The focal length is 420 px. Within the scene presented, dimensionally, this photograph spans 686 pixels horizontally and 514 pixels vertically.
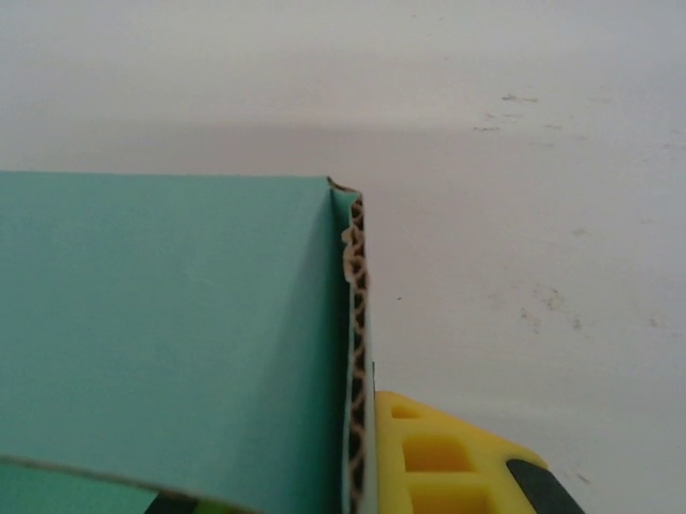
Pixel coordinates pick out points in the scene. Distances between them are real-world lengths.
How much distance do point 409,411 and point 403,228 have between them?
16.2cm

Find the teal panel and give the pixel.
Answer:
(172, 321)

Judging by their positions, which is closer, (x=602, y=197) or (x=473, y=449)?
(x=473, y=449)

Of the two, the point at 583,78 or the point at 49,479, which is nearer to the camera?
the point at 49,479

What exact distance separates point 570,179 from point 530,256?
0.056m

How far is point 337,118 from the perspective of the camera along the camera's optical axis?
0.277 metres

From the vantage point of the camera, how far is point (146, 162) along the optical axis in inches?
11.08

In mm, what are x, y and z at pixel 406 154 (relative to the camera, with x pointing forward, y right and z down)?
(258, 38, -63)

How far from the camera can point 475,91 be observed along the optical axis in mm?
272

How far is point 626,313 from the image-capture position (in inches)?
8.01

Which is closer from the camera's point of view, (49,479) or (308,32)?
(49,479)

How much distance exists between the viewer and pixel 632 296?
20.6cm

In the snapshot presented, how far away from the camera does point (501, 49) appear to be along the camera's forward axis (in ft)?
0.931

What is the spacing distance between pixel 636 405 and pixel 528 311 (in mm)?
60

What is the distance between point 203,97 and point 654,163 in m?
0.291

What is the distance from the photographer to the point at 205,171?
10.70 inches

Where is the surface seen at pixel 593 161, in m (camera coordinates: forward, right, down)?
(0.240, 0.144, -0.055)

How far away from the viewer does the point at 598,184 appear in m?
0.234
